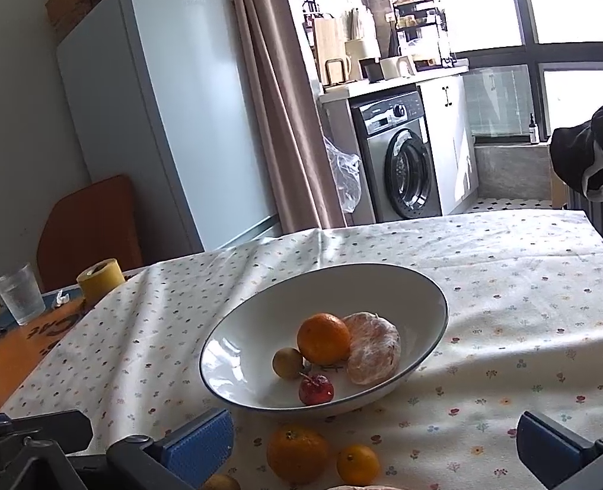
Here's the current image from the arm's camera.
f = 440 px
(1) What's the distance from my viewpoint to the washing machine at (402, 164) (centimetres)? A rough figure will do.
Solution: Approximately 202 cm.
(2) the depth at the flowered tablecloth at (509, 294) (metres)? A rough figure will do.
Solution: Approximately 0.38 m.
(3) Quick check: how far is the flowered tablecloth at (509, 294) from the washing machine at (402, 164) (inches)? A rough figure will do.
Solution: Approximately 68 in.
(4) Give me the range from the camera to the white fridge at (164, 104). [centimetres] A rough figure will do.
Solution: Approximately 113 cm.
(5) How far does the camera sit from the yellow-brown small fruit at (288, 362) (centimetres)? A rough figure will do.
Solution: Approximately 35 cm.
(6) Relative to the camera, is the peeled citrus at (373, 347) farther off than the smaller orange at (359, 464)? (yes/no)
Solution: Yes.
